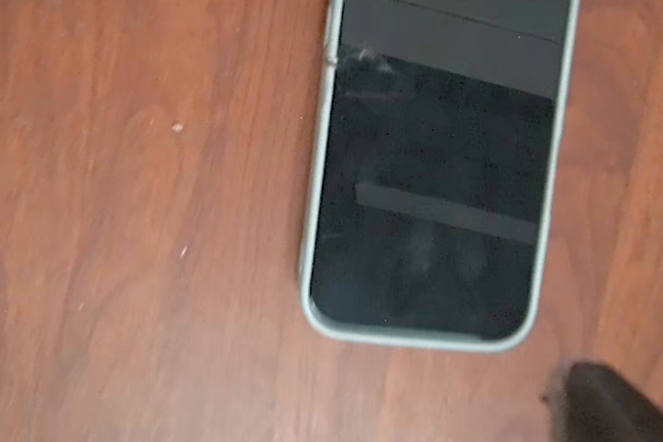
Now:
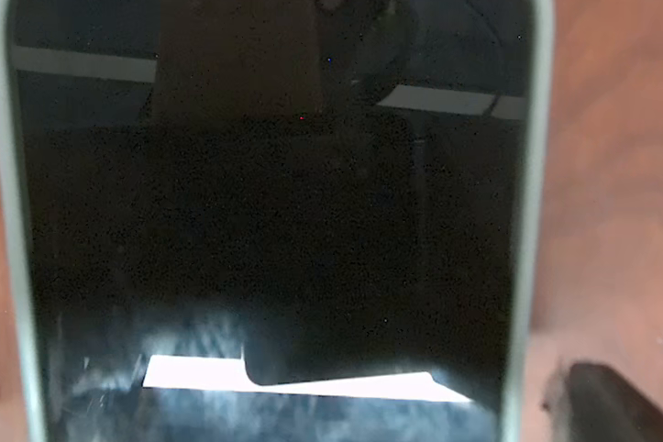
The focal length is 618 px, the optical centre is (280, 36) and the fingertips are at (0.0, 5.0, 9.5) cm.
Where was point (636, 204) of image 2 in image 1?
[625, 0]
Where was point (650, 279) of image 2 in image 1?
[631, 45]
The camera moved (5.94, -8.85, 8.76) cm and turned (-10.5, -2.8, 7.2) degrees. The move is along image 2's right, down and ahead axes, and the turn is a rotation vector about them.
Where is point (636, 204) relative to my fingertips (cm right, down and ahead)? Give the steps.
In image 1: (625, 0)
Lens distortion: small
With the camera's turn undone = (625, 0) rotated by (10.5, 2.8, -7.2) degrees = (664, -167)
Parallax in y = -167 - 204 = -371 px
Pixels from centre = -167 - 36 = -203 px
Depth = (focal length * move down - pixels from centre * move ahead) / parallax = (618 * (-8.85) - (-203) * 8.76) / (-371) = (-5469.3 - (-1778.28)) / (-371) = -3691.02 / (-371) = 9.9 cm
Right of the camera ≈ 5.8 cm
Down from the camera ≈ 2.5 cm
Offset = (right, down, depth) - fingertips = (5.8, 2.5, 9.9) - (0.0, 5.0, 9.5) = (5.8, -2.5, 0.4) cm
If I closed now, would that point be between the fingertips? no
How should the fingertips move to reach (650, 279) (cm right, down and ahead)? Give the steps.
In image 1: (631, 45)
Lens distortion: small
With the camera's turn undone = (631, 45) rotated by (10.5, 2.8, -7.2) degrees = (671, -119)
Parallax in y = -119 - 279 = -398 px
Pixels from centre = -119 - 36 = -155 px
Depth = (focal length * move down - pixels from centre * move ahead) / parallax = (618 * (-8.85) - (-155) * 8.76) / (-398) = (-5469.3 - (-1357.8)) / (-398) = -4111.5 / (-398) = 10.3 cm
Right of the camera ≈ 6.2 cm
Down from the camera ≈ 3.8 cm
Offset = (right, down, depth) - fingertips = (6.2, 3.8, 10.3) - (0.0, 5.0, 9.5) = (6.2, -1.2, 0.8) cm
If I closed now, would that point be between the fingertips? no
